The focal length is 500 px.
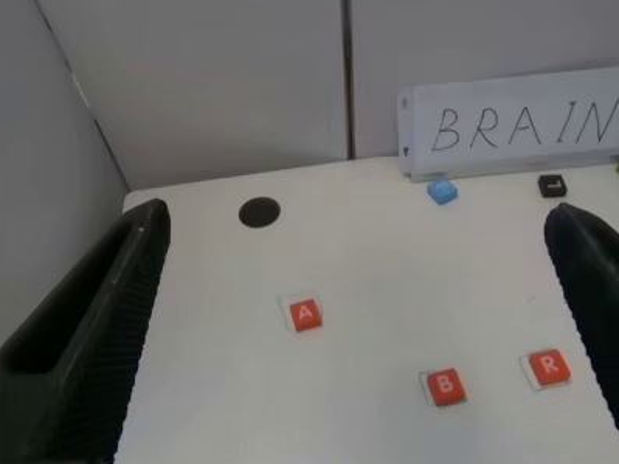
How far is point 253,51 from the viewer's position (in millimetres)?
624

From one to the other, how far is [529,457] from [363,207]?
1.186 ft

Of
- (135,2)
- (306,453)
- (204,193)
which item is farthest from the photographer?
(204,193)

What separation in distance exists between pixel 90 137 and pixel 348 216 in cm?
38.8

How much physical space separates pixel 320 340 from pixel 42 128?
1.370ft

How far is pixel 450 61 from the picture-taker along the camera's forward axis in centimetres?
65.3

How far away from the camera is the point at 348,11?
59.3 centimetres

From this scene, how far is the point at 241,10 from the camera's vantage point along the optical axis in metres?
0.584

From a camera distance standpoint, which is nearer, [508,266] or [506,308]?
[506,308]

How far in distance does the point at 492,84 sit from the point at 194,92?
1.317 ft

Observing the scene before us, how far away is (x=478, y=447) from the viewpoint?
0.477 meters

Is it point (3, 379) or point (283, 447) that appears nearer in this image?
point (3, 379)

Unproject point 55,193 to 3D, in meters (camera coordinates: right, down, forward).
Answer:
(-0.318, -0.048, 0.628)

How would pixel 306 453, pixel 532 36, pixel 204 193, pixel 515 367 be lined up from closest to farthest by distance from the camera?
pixel 306 453, pixel 515 367, pixel 532 36, pixel 204 193

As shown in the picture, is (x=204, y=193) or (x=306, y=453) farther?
(x=204, y=193)

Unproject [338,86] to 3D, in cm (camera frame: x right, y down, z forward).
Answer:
(4.0, -19.4, 66.7)

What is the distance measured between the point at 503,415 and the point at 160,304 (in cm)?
40.6

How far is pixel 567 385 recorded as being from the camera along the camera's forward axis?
51.0cm

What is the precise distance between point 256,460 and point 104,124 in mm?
498

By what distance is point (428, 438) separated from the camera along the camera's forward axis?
48.7 centimetres

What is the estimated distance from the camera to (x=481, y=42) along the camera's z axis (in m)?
0.639

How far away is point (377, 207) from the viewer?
69.3 centimetres

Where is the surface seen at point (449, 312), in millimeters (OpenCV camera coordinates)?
(162, 93, 576)
